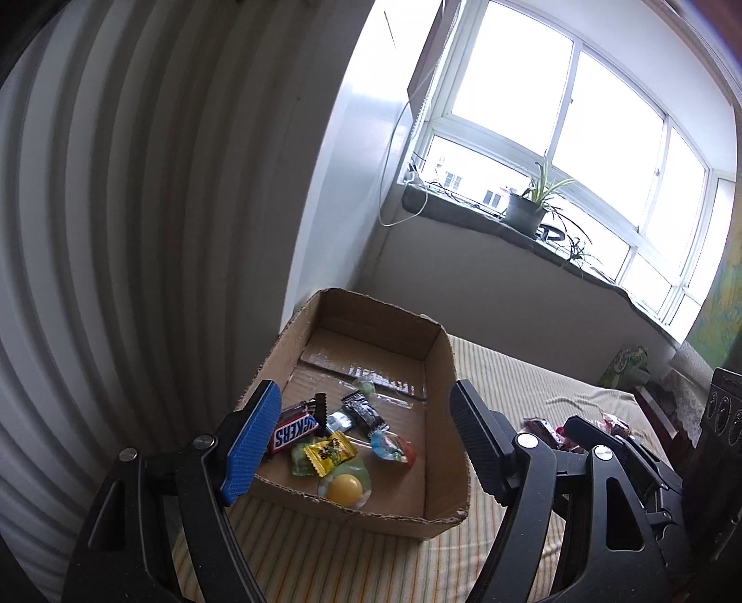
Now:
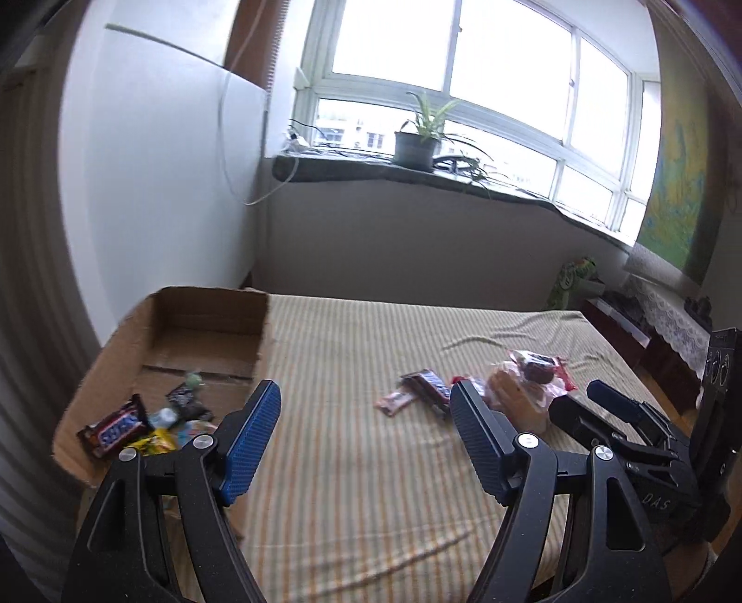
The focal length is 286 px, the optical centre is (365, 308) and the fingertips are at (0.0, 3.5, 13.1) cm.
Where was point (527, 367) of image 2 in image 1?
[614, 427]
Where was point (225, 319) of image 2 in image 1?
[387, 336]
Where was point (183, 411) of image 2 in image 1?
[360, 418]
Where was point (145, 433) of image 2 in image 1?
[319, 435]
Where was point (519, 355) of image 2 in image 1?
[607, 418]
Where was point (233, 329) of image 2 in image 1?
[389, 347]
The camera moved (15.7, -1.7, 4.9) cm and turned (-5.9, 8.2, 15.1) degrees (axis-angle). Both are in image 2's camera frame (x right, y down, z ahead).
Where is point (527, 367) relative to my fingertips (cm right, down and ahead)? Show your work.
Match in image 1: (614, 427)
Lens distortion: too large to triangulate
Depth ≈ 26.1 cm
Right of the camera ≈ 17.0 cm
Down from the camera ≈ 6.2 cm
Offset = (right, down, depth) - fingertips = (17.0, 6.2, 26.1) - (0.0, 3.5, 13.1) = (17.0, 2.7, 13.0) cm
Between the fingers? no
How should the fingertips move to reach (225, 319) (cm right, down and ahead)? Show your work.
Match in image 1: (387, 336)
Lens distortion: too large to triangulate
Depth ≈ 32.9 cm
Right of the camera ≈ -17.6 cm
Down from the camera ≈ 1.4 cm
Offset = (right, down, depth) - fingertips = (-17.6, 1.4, 32.9) - (0.0, 3.5, 13.1) = (-17.6, -2.1, 19.8) cm
Between the fingers? no
